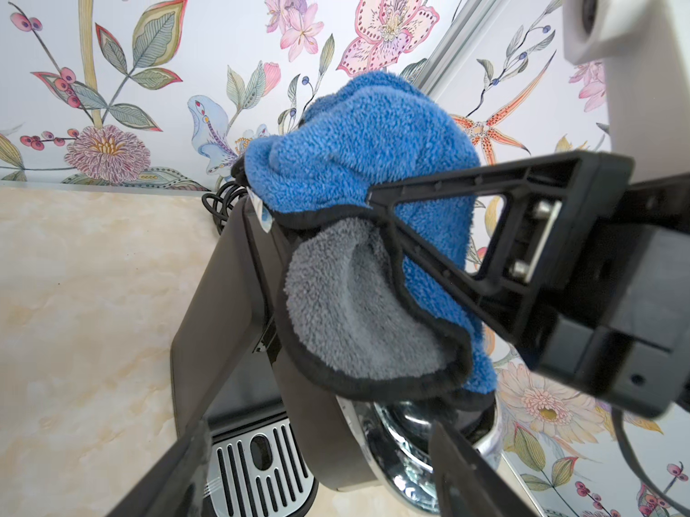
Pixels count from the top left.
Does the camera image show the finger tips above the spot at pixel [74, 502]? yes
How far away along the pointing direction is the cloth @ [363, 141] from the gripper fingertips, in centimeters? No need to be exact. around 7 cm
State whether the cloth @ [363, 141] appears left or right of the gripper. right
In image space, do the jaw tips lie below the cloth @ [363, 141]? yes
